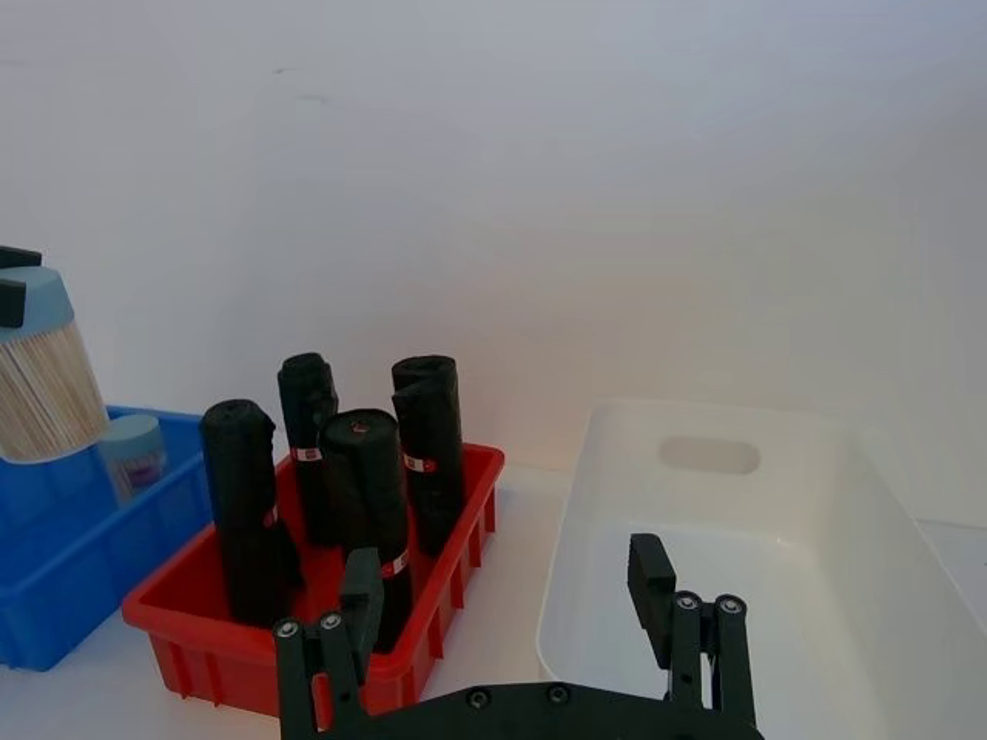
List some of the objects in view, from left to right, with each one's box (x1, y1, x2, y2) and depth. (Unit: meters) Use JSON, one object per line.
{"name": "blue plastic basket", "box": [0, 407, 211, 671], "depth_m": 0.393}
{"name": "red plastic basket", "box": [122, 444, 504, 717], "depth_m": 0.344}
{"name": "black garbage bag roll", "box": [199, 399, 304, 629], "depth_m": 0.398}
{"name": "black garbage bag roll", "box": [278, 353, 339, 546], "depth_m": 0.450}
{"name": "black garbage bag roll", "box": [319, 410, 413, 652], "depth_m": 0.340}
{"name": "black garbage bag roll", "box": [392, 356, 464, 557], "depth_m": 0.433}
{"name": "white plastic bin", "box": [538, 401, 987, 740], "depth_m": 0.390}

